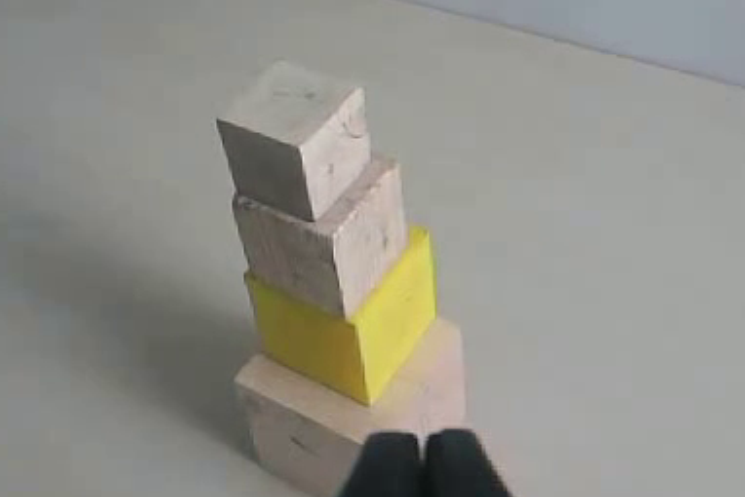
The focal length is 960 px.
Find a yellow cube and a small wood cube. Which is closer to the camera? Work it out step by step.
Yellow cube: at (359, 351), depth ≈ 40.7 cm
Small wood cube: at (293, 135), depth ≈ 34.1 cm
Depths: 34.1 < 40.7
Answer: small wood cube
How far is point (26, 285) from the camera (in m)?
0.629
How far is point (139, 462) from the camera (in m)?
0.527
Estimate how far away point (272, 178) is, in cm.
35.9
